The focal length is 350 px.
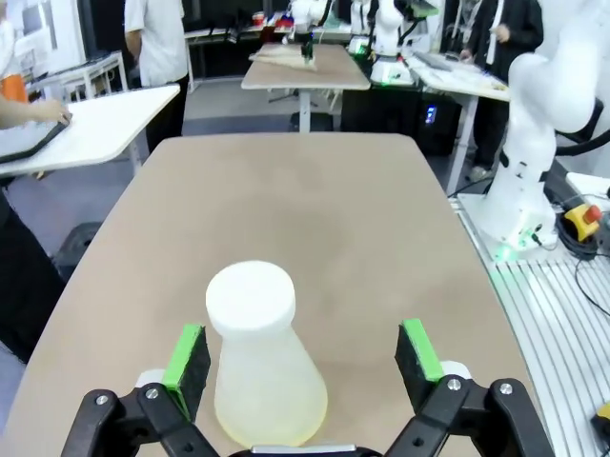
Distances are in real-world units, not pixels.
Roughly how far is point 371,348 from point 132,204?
0.47m

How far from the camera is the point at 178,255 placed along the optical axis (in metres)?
0.47

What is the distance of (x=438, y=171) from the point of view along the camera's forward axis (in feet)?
7.79

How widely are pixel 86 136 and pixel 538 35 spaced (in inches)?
93.10

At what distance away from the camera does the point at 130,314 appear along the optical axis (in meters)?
0.38

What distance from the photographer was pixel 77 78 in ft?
9.14

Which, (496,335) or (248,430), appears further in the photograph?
(496,335)

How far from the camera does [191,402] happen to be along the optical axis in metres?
0.12

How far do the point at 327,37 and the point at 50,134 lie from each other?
9.520 ft

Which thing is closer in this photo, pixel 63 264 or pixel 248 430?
pixel 248 430

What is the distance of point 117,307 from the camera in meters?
0.39

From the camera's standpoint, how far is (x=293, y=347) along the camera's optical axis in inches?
8.58

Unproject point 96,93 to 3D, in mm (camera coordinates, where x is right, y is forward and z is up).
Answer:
(-2195, 2999, 1499)

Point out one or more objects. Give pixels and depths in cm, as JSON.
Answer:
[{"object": "flask", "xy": [259, 355], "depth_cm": 19.5}]

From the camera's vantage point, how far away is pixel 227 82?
168.01 inches

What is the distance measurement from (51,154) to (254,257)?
30.51 inches

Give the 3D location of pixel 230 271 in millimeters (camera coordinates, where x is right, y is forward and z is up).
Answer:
(-45, 207, -23)
